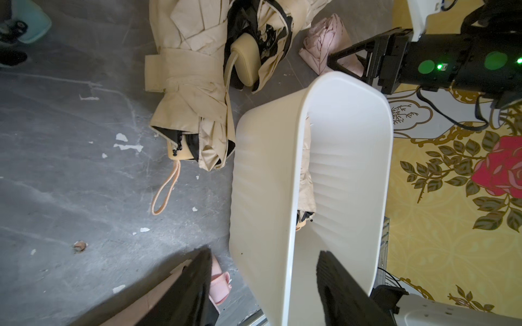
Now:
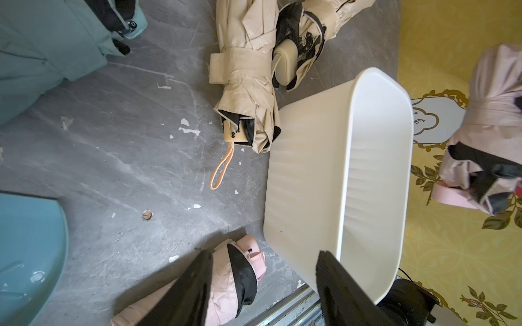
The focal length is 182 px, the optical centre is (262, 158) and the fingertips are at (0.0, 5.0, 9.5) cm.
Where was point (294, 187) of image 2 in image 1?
[252, 208]
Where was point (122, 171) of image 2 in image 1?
[39, 201]
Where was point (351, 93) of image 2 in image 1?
[301, 105]
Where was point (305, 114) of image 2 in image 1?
[262, 124]
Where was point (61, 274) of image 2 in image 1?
out of view
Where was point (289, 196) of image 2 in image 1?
[248, 216]
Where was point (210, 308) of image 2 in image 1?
out of view
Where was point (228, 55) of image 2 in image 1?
[162, 57]
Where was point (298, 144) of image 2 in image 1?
[256, 159]
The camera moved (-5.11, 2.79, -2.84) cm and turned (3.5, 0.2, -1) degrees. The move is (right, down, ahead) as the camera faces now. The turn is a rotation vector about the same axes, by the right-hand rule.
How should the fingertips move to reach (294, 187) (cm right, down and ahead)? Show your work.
Same point in image 1: (252, 208)
Lens distortion: small
With the camera's turn undone = (252, 208) rotated by (-3.5, -0.2, 1) degrees = (250, 220)
Shift in x = 250 - 294 = -44 px
Pixels from centre = 250 - 262 = -12 px
Depth = (focal length × move right - pixels from centre × move ahead) / shift = (182 × (-5.11) - (-12) × (-2.84)) / (-44) = (-930.02 - 34.08) / (-44) = -964.1 / (-44) = 21.9 cm
Right of the camera ≈ 3.9 cm
Down from the camera ≈ 3.3 cm
Offset = (right, down, depth) - fingertips = (3.9, 3.3, 21.9) - (0.0, 5.0, 9.5) = (3.9, -1.7, 12.4) cm
Between the fingers? no
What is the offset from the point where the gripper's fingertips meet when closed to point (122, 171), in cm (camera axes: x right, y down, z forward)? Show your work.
Same point in image 1: (39, 201)
Lens distortion: small
With the camera's turn undone = (39, 201) rotated by (-3.5, -0.2, 1) degrees = (33, 209)
Shift in x = 33 - 122 = -89 px
Pixels from centre = 33 - 262 = -229 px
Depth = (focal length × move right - pixels from centre × move ahead) / shift = (182 × (-5.11) - (-229) × (-2.84)) / (-89) = (-930.02 - 650.36) / (-89) = -1580.38 / (-89) = 17.8 cm
Right of the camera = (x - centre x) × depth / focal length = (122 - 262) × 17.8 / 182 = -13.7 cm
Down from the camera = (y - centre y) × depth / focal length = (171 - 158) × 17.8 / 182 = 1.3 cm
Offset = (right, down, depth) - fingertips = (-13.7, 1.3, 17.8) - (0.0, 5.0, 9.5) = (-13.7, -3.7, 8.3) cm
Between the fingers? no
